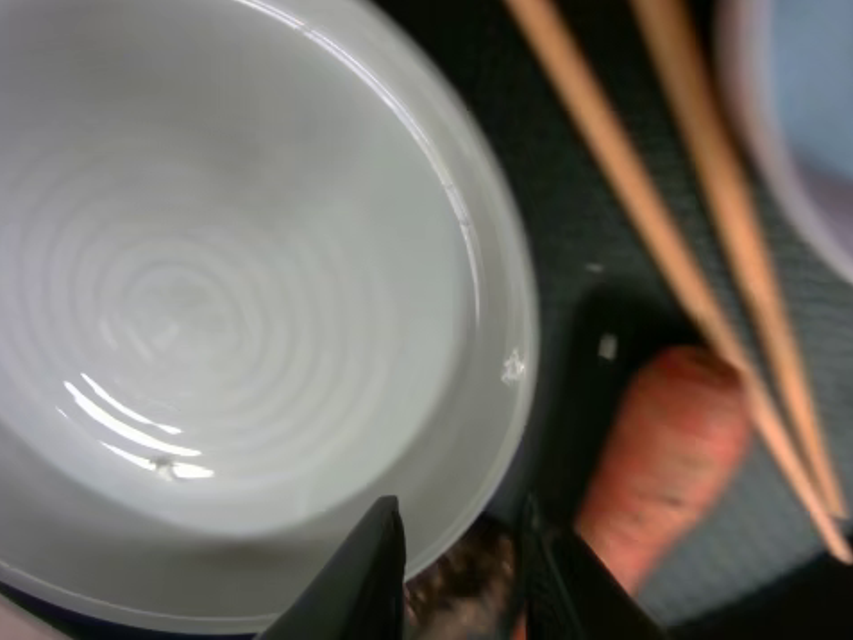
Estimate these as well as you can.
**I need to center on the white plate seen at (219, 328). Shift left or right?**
Left

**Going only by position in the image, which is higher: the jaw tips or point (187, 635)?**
The jaw tips

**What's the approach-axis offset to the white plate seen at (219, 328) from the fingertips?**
Around 7.2 centimeters

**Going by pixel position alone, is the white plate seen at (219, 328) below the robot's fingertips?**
No

